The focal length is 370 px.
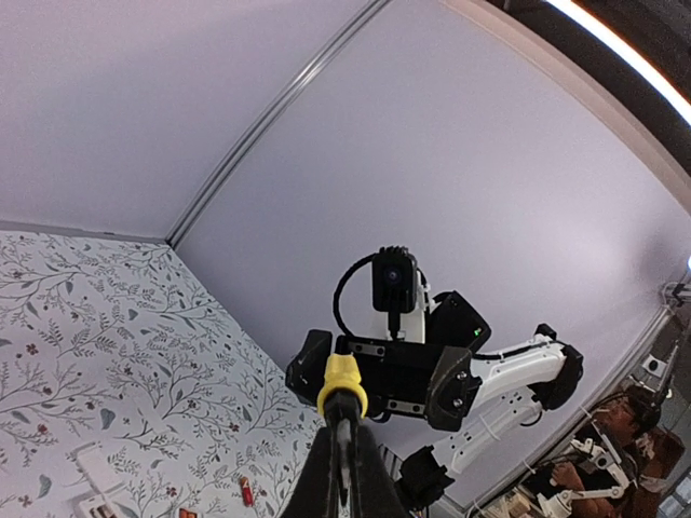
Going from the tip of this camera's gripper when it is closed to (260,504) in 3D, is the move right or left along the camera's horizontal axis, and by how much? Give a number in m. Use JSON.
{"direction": "left", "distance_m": 0.108}

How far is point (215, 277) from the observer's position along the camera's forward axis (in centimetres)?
88.3

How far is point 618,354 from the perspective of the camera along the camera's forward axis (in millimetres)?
660

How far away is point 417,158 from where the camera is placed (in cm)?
78.7

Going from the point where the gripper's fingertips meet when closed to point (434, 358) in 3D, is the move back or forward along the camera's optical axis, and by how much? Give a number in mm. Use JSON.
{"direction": "forward", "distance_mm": 182}

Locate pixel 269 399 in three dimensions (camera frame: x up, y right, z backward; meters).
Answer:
(-0.270, -0.134, -0.638)

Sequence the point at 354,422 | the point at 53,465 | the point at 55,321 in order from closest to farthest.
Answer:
1. the point at 354,422
2. the point at 53,465
3. the point at 55,321

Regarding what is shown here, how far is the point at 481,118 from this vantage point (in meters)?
0.758

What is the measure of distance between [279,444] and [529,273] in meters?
0.600

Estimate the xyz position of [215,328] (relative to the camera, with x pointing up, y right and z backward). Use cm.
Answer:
(-15.1, -25.5, -70.5)

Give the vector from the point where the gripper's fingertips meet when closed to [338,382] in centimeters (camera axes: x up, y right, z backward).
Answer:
(0.4, -0.2, -3.6)

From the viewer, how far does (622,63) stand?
4.857ft

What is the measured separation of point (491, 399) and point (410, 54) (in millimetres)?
775

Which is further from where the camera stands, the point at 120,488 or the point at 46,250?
the point at 46,250

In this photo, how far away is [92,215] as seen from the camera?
0.612 metres

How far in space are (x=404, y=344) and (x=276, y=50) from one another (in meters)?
0.700

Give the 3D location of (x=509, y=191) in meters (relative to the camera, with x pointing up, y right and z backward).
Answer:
(0.135, 0.363, -0.739)

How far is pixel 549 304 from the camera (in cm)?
70.8

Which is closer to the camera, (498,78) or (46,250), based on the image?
(46,250)

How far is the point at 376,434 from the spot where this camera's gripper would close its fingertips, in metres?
0.796

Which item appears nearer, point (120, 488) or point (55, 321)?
point (120, 488)

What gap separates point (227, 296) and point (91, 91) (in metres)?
0.568

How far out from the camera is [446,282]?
0.762 metres

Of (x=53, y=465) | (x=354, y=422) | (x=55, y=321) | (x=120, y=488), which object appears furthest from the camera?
(x=55, y=321)

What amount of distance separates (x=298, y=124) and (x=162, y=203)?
0.374m

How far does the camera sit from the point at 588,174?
69.5 centimetres

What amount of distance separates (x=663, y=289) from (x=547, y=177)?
397 mm
